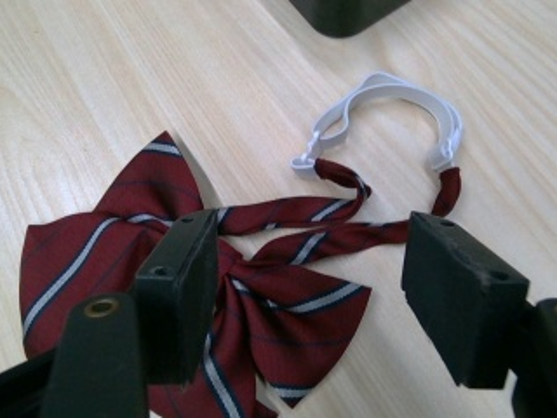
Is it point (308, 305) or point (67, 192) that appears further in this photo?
point (67, 192)

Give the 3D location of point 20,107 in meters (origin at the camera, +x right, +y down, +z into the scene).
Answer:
(-0.137, -0.054, 0.198)

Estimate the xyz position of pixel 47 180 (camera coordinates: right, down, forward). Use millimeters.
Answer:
(-115, -14, 187)

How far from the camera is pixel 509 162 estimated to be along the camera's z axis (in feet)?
0.600

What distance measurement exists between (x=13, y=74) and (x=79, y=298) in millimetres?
135

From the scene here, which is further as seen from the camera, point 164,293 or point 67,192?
point 67,192

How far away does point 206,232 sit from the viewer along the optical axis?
90 mm

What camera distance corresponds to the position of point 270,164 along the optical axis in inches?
7.31

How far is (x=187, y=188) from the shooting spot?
0.166 meters

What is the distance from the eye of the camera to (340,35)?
200 millimetres

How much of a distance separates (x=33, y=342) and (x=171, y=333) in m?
0.125

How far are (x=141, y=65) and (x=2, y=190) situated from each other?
0.312 feet

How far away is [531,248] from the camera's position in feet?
0.565

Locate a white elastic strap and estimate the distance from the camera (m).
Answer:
[394, 93], 0.188 m

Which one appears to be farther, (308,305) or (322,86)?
(322,86)

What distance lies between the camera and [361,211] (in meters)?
0.179

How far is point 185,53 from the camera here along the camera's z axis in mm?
203

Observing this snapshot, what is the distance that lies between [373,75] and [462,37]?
0.191 feet

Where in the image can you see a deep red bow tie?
(112,260)
